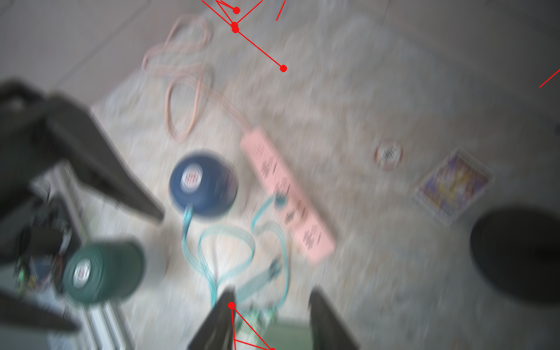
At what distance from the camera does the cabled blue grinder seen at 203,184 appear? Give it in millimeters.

253

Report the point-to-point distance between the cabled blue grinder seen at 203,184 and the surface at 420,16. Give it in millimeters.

440

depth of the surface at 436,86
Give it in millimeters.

342

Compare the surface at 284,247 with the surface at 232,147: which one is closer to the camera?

surface at 284,247

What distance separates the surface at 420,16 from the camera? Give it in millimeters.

333

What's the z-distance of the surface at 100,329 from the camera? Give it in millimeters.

353

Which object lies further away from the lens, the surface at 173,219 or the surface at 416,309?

surface at 173,219

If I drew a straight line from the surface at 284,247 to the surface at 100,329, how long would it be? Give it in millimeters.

363

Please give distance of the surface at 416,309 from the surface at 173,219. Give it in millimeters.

418

